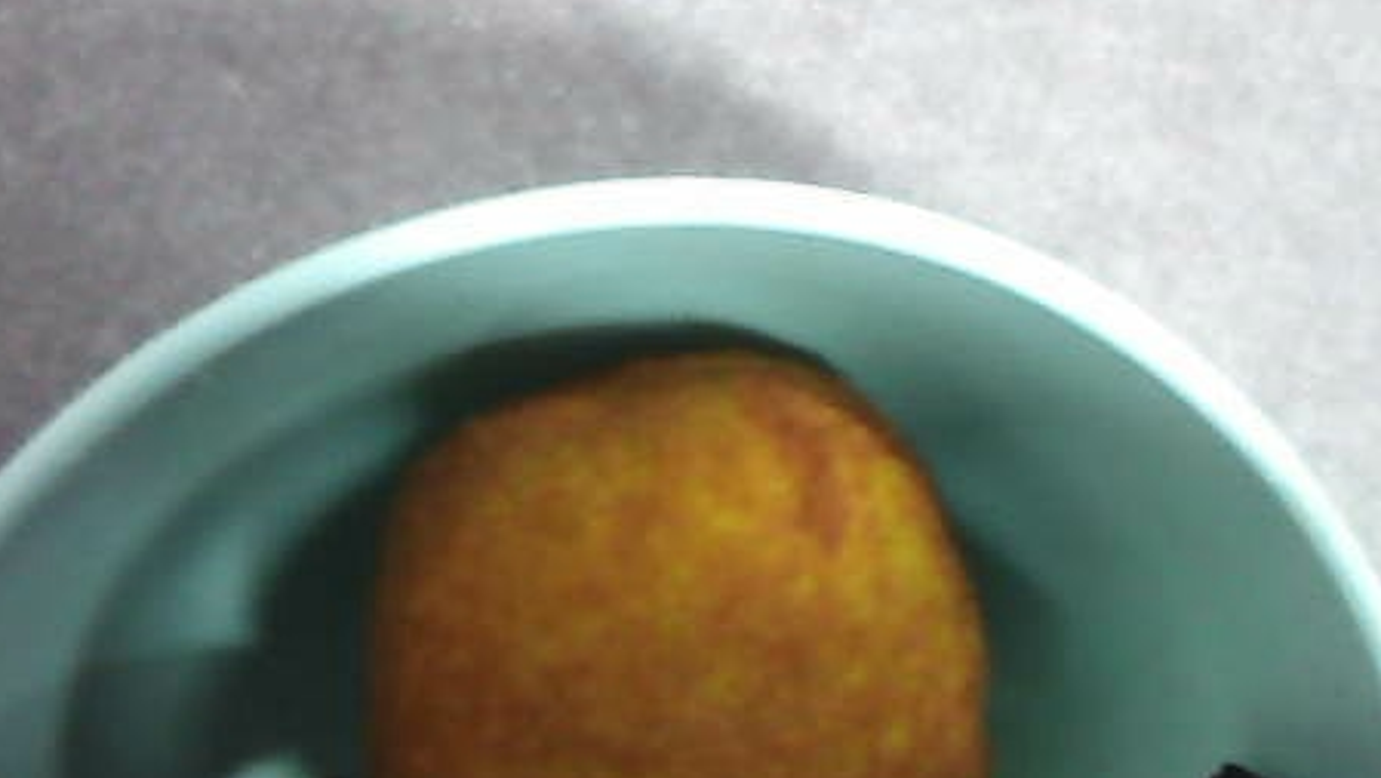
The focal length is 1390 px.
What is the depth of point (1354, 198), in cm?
16.3
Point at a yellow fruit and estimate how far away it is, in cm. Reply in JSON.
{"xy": [684, 659], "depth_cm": 10.8}
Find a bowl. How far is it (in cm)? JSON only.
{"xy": [115, 668], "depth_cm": 11.6}
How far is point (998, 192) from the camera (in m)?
0.156
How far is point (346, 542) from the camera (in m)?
0.133
